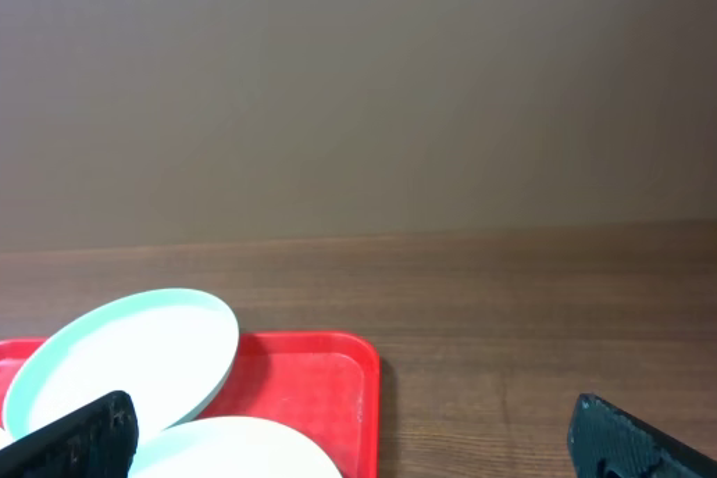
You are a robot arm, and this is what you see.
Question: In 3D, how far are the fingertips from the red tray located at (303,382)?
(A) 16cm (B) 6cm (C) 28cm (D) 10cm
Answer: (C) 28cm

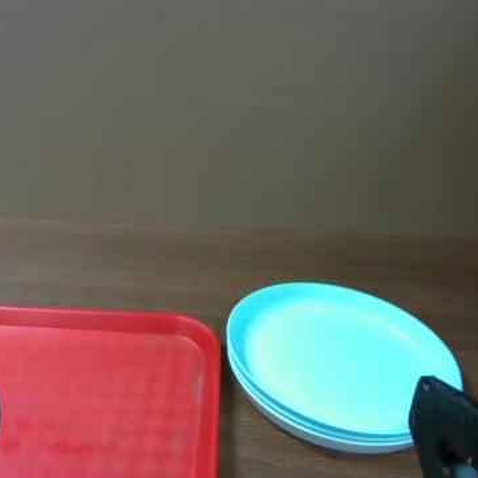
Question: In 3D, how far are the fingertips from the red tray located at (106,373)?
(A) 28cm (B) 16cm
Answer: (A) 28cm

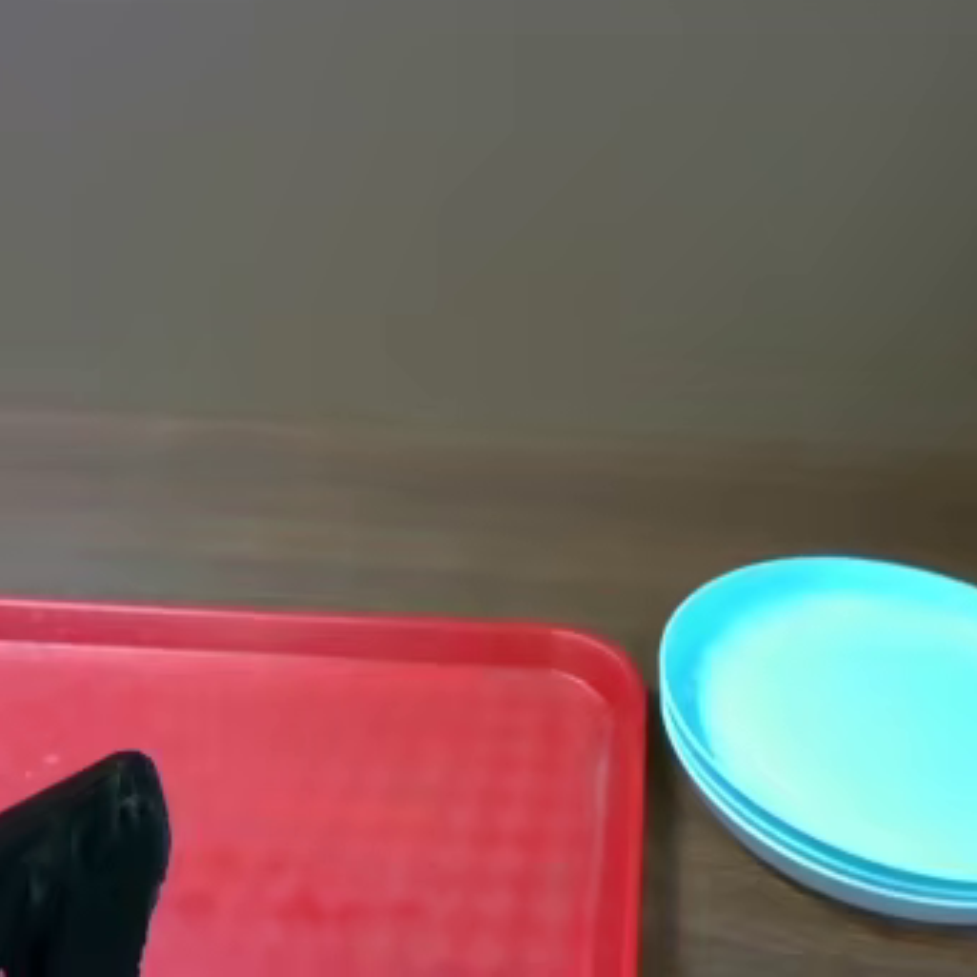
Question: In 3D, how far are the fingertips from the red tray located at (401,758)?
(A) 14cm (B) 28cm
Answer: (B) 28cm

